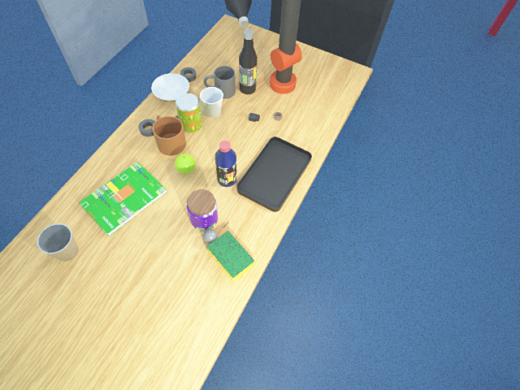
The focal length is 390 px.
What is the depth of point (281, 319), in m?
1.716
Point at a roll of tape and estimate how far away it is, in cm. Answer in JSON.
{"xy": [145, 124], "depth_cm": 127.0}
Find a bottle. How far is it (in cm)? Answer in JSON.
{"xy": [248, 64], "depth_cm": 125.8}
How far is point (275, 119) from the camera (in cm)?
131.1
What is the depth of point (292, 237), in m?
1.919
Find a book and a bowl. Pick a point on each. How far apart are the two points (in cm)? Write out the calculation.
Book: at (123, 198), depth ~ 112.3 cm
Bowl: at (170, 86), depth ~ 137.2 cm
Offset across the image ~ 39.9 cm
Depth offset = 137.2 - 112.3 = 24.9 cm
Total distance = sqrt(offset across the image**2 + depth offset**2) = sqrt(39.9**2 + 24.9**2) = 47.0 cm
